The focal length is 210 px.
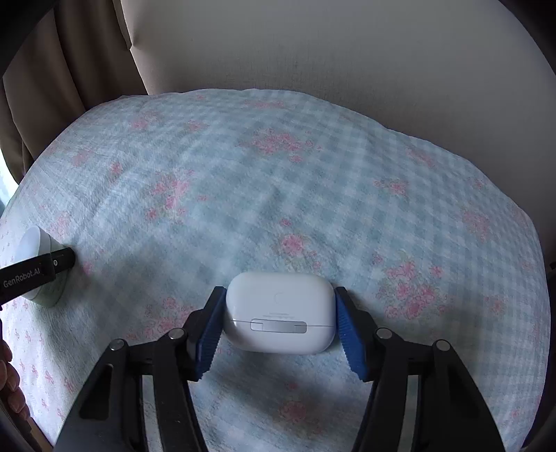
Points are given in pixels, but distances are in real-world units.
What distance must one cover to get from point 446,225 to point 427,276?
0.057 m

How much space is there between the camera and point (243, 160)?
0.546 feet

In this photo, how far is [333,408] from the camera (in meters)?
0.086

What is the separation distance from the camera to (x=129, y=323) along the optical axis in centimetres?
10.6

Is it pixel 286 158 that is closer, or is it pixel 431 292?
pixel 431 292

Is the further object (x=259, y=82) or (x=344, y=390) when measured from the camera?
(x=259, y=82)

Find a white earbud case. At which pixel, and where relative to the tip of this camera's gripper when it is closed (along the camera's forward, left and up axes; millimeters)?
[280,311], offset (-29, 0, 1)

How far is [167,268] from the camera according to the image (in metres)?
0.126

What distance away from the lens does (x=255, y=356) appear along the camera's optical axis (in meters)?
0.104

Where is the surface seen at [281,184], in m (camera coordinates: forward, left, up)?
(0.155, -0.002, 0.040)

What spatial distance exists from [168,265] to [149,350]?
0.069m

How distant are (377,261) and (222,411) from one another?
13.2cm

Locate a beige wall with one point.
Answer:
(330, 45)

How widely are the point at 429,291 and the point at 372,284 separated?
1.80 inches

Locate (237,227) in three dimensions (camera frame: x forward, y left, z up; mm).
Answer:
(138, 27, 7)

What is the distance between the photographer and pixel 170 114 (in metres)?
0.217

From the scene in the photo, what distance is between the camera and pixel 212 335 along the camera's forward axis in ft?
0.275

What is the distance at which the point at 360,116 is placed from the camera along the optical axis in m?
0.226
